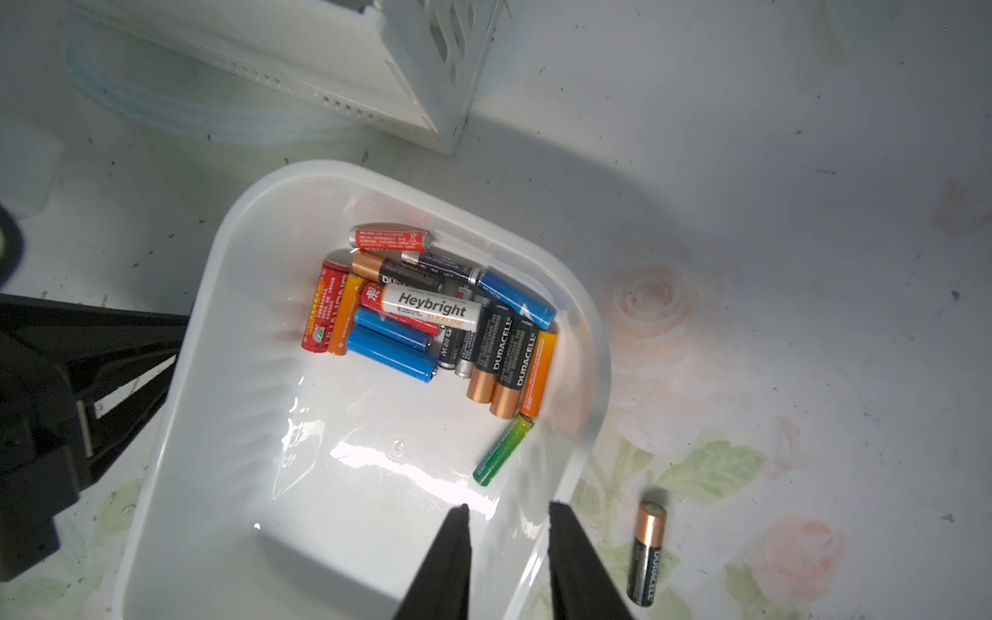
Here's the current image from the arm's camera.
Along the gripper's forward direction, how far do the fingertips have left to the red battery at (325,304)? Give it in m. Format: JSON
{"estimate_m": 0.109}

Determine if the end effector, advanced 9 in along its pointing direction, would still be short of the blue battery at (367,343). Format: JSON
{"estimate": false}

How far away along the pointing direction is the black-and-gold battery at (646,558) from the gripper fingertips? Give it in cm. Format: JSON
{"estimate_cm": 4.9}

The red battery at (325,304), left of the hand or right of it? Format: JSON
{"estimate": "left"}

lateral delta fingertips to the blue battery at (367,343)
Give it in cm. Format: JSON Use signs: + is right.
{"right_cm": -7.3}

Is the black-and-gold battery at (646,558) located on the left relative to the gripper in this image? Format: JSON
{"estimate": false}

